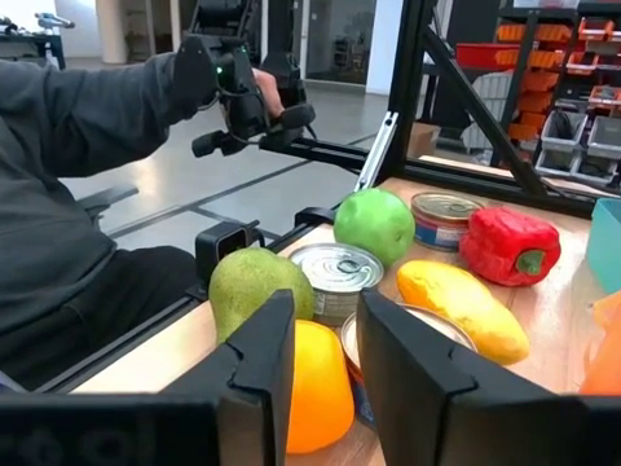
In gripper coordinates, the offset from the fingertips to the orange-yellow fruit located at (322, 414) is 10 millimeters right, 105 millimeters down and 72 millimeters forward.
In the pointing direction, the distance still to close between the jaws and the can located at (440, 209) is 371 millimeters.
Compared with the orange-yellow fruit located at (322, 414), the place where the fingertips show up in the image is higher.
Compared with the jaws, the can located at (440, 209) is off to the right.
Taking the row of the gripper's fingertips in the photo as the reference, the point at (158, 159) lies above it.
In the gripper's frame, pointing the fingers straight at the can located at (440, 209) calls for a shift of 173 millimeters right and 87 millimeters down.
